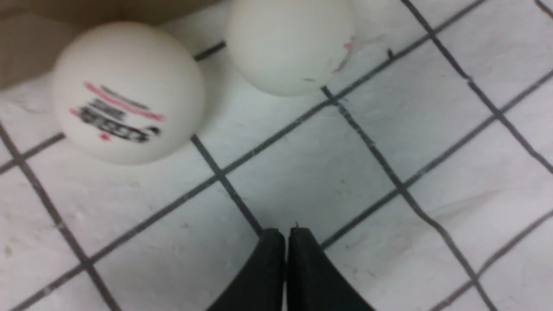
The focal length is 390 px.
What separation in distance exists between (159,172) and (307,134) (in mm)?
51

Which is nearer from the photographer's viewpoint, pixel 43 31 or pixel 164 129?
pixel 164 129

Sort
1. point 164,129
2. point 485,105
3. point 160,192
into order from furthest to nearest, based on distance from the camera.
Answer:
point 485,105
point 160,192
point 164,129

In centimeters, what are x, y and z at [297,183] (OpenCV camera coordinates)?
(0.6, 0.8, 13.1)

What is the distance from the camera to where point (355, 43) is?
0.479ft

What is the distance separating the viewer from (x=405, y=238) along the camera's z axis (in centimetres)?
13.1

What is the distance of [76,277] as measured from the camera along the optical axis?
0.383 feet

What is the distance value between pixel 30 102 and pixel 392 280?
13.1 cm

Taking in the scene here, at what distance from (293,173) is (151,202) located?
0.153 feet

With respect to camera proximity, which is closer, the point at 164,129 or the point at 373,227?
the point at 164,129

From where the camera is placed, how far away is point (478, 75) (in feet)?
0.488

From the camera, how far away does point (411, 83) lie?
14.5 centimetres

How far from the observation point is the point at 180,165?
128mm

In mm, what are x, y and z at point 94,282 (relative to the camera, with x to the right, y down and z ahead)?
(-55, 36, 117)

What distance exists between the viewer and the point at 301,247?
10.0 centimetres

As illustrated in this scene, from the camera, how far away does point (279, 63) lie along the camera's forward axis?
4.34 inches

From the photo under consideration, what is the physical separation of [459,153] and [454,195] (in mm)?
16

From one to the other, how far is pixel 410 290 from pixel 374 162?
0.044 m

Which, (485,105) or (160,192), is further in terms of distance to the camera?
(485,105)

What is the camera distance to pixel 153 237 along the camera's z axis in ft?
0.400

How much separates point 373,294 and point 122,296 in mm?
78

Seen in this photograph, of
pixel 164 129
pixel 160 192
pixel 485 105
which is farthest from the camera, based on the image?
pixel 485 105

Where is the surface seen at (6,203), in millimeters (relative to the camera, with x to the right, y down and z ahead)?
(-83, 13, 119)
